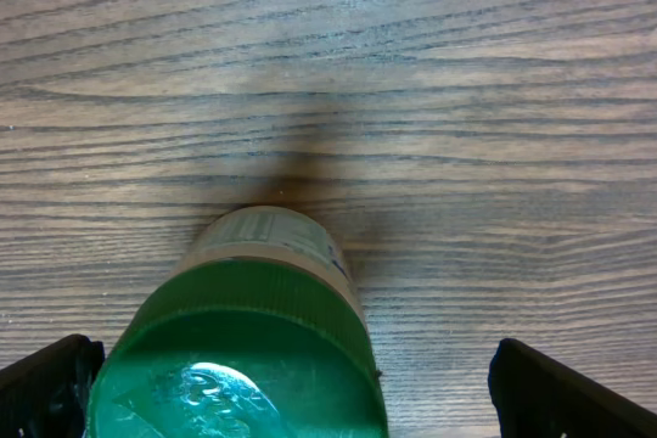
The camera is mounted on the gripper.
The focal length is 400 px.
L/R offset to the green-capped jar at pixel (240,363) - 8 mm to the left
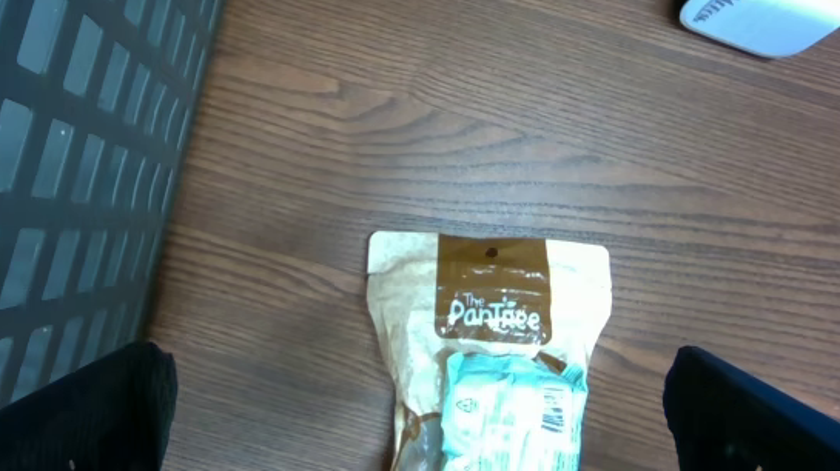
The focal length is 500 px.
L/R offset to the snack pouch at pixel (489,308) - 47 mm to the right
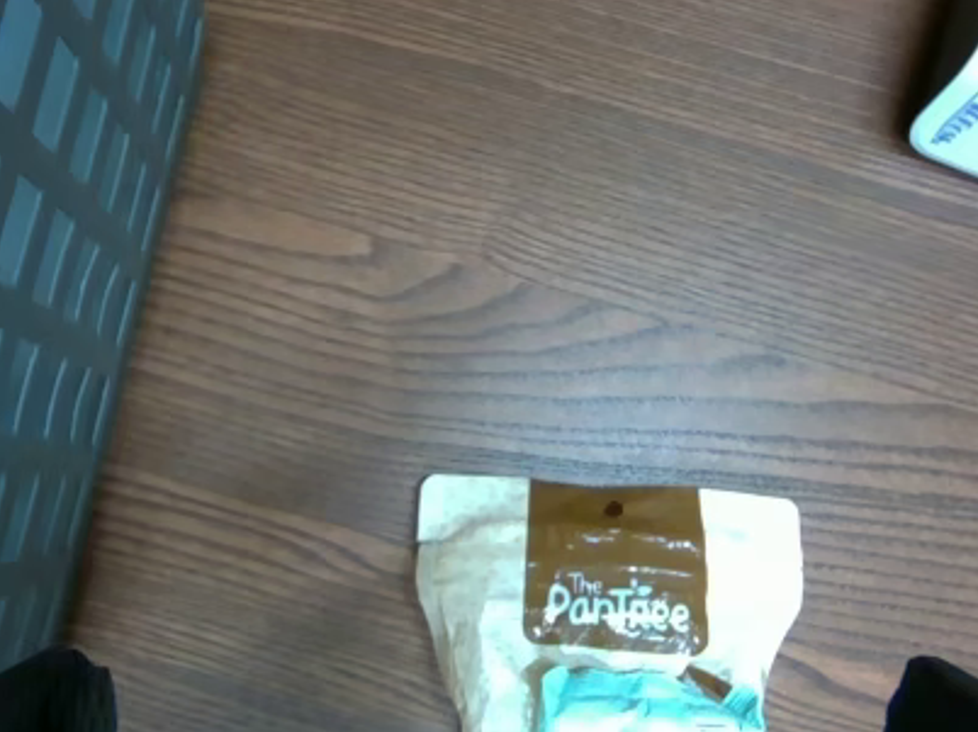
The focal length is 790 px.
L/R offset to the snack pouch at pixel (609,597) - 47 mm to the right
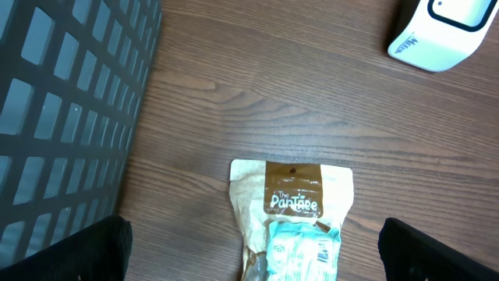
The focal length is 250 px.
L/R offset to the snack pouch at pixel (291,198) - 49 mm to the right
